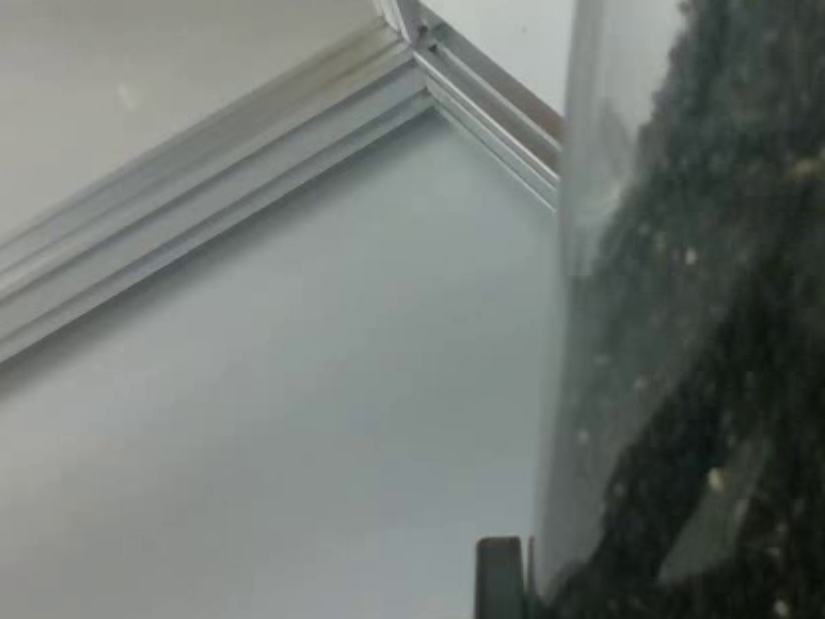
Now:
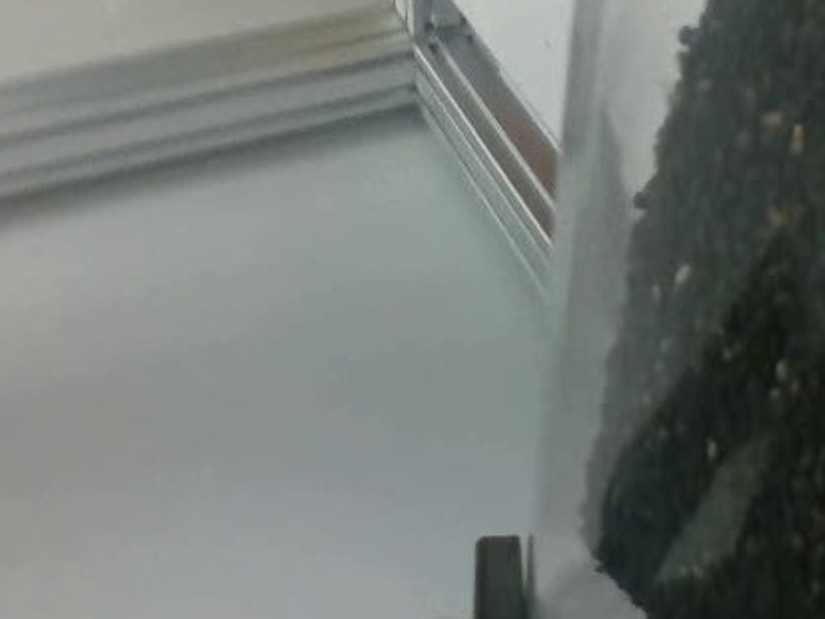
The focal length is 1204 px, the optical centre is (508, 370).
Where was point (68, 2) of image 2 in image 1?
[86, 115]
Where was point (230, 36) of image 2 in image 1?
[241, 99]
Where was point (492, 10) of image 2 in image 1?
[464, 7]
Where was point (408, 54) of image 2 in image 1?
[411, 63]
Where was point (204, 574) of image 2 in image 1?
[354, 616]
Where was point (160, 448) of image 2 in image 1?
[284, 509]
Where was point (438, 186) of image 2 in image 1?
[474, 181]
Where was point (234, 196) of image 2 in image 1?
[288, 249]
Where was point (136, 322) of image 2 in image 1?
[231, 396]
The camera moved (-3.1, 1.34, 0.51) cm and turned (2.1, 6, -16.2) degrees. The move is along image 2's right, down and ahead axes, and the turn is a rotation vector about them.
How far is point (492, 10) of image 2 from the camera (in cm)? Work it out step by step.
Match in image 1: (464, 7)
Lens distortion: small
Corrected for the turn = (464, 7) rotated by (-2.1, -6, 16.2) degrees = (436, 37)
Shift in x = 436 − 492 = -56 px
Pixels from centre = 436 − 508 = -72 px
Depth = (focal length × move right − pixels from centre × move ahead) / shift = (1204 × (-3.1) − (-72) × 0.51) / (-56) = (-3732.4 − (-36.72)) / (-56) = -3695.68 / (-56) = 66.0 cm
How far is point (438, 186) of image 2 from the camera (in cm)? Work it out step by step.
Match in image 1: (474, 181)
Lens distortion: small
Corrected for the turn = (474, 181) rotated by (-2.1, -6, 16.2) degrees = (397, 205)
Shift in x = 397 − 438 = -41 px
Pixels from centre = 397 − 508 = -111 px
Depth = (focal length × move right − pixels from centre × move ahead) / shift = (1204 × (-3.1) − (-111) × 0.51) / (-41) = (-3732.4 − (-56.61)) / (-41) = -3675.79 / (-41) = 89.7 cm
